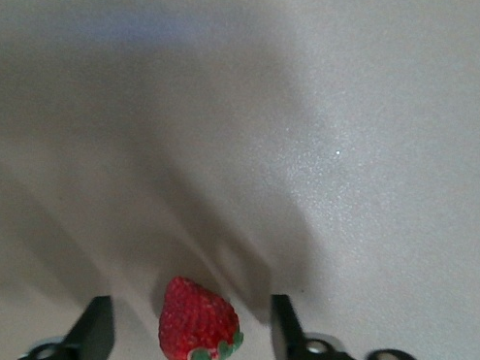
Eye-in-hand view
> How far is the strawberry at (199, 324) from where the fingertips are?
roughly 31 millimetres
